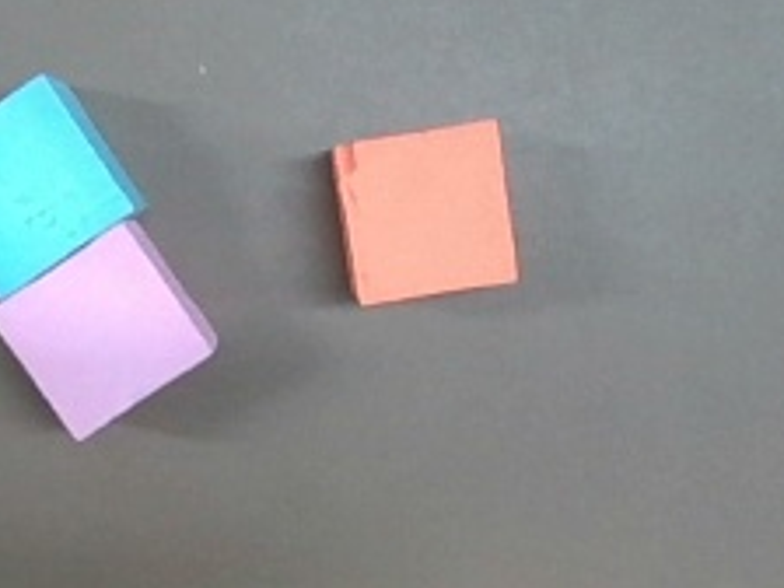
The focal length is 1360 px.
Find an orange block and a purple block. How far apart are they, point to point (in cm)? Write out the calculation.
Orange block: pixel (421, 197), depth ≈ 48.8 cm
Purple block: pixel (103, 330), depth ≈ 50.0 cm
Difference across the image ≈ 12.5 cm
Depth difference = 50.0 − 48.8 = 1.2 cm
Straight-line distance = √(difference across the image² + depth difference²) = √(12.5² + 1.2²) = 12.6 cm
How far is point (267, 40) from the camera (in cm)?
54.0
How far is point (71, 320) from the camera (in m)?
0.500
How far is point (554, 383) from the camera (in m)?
0.562
